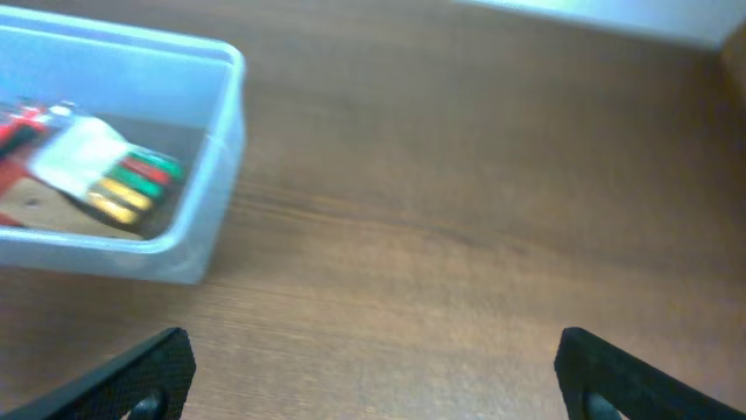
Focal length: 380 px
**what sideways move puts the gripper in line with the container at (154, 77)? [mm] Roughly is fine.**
191 mm to the left

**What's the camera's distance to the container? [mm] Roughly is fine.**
331 mm

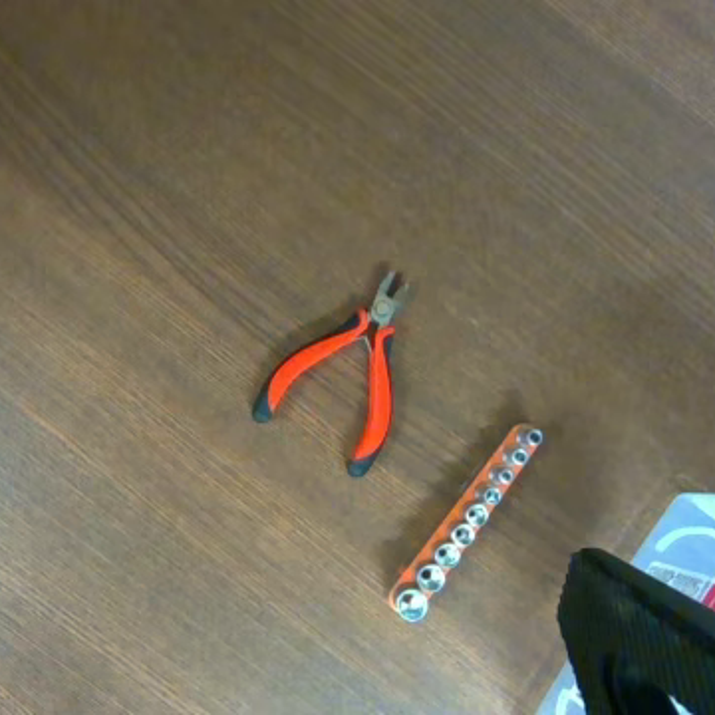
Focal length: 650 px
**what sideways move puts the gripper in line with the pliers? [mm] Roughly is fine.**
53 mm to the right

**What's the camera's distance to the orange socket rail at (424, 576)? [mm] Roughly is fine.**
332 mm

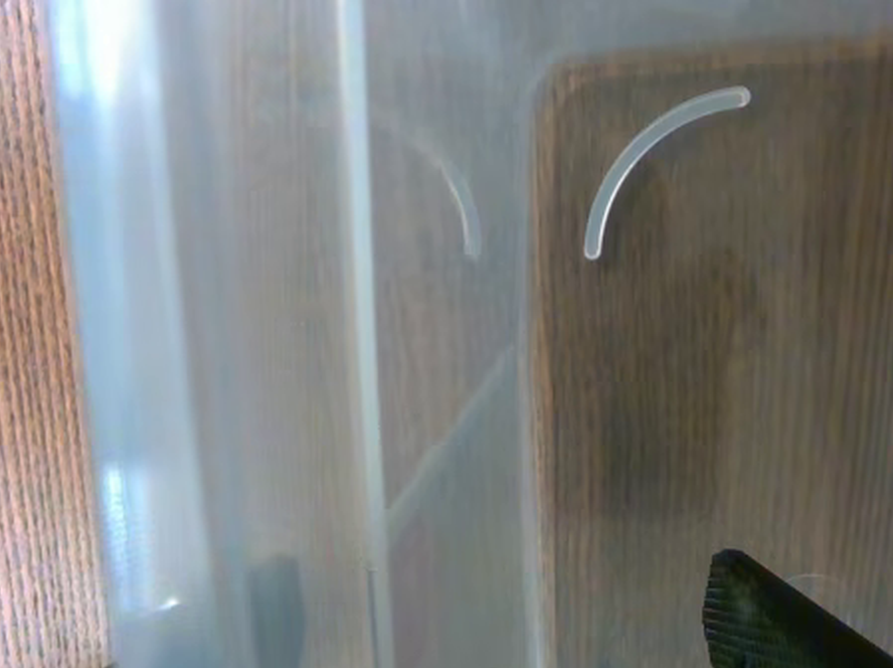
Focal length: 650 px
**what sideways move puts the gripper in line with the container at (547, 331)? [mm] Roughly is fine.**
8 mm to the right

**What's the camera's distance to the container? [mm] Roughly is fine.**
125 mm

